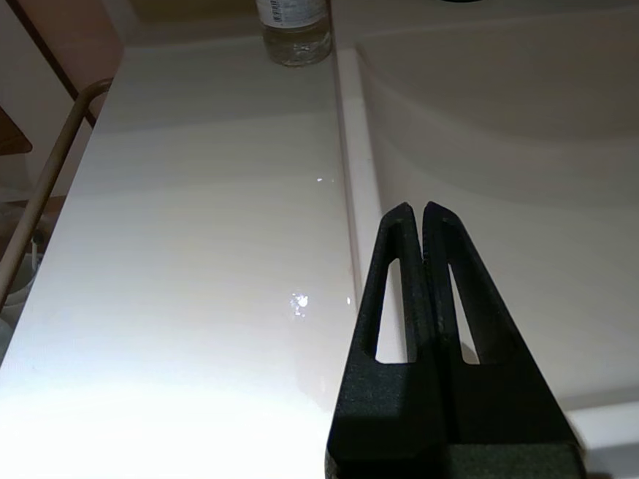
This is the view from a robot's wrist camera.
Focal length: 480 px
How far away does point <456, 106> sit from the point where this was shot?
42.8 cm
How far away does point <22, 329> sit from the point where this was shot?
32.4 cm
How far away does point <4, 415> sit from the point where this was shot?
29.0 cm
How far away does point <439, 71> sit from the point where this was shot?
41.1 cm
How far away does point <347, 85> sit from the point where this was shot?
35.2 cm
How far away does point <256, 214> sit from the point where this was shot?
35.8 cm
